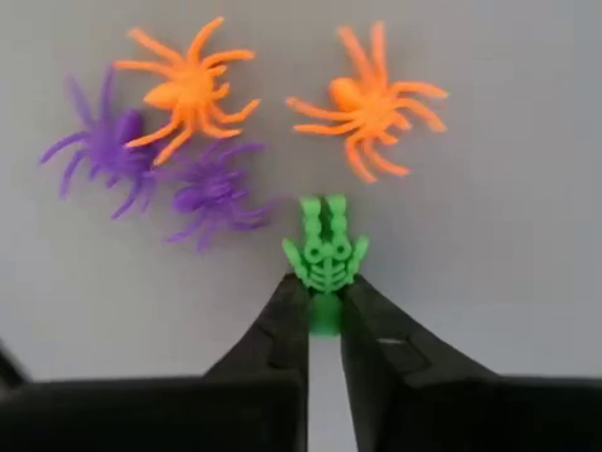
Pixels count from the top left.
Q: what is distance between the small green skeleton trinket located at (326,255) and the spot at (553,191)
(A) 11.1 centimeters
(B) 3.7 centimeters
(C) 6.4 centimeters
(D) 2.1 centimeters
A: (C) 6.4 centimeters
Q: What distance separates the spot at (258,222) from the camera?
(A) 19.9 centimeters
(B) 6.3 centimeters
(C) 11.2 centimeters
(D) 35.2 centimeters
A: (C) 11.2 centimeters
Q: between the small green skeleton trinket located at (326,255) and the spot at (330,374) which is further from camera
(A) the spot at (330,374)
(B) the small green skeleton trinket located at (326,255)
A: (B) the small green skeleton trinket located at (326,255)
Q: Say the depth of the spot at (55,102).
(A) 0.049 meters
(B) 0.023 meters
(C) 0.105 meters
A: (C) 0.105 meters
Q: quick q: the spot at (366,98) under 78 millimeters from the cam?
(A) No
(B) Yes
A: (A) No
